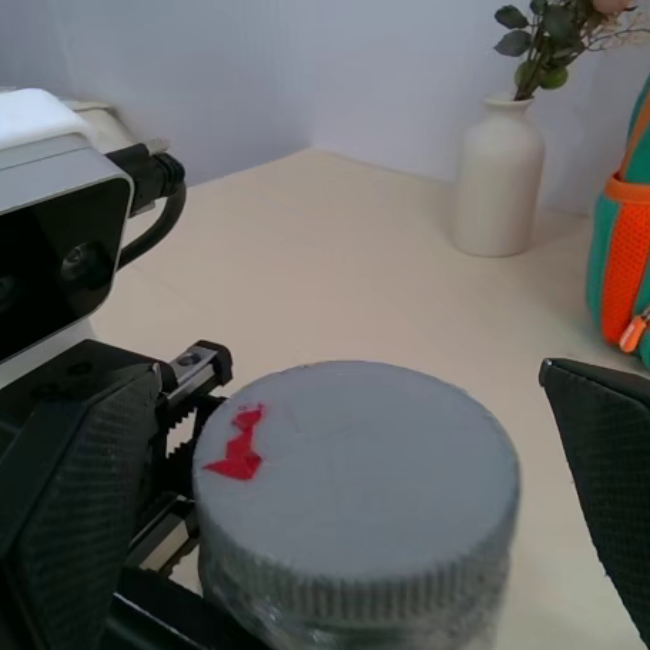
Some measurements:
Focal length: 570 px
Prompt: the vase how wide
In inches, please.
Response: 2.9

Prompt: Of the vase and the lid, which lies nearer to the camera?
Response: lid

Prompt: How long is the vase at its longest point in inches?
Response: 5.4

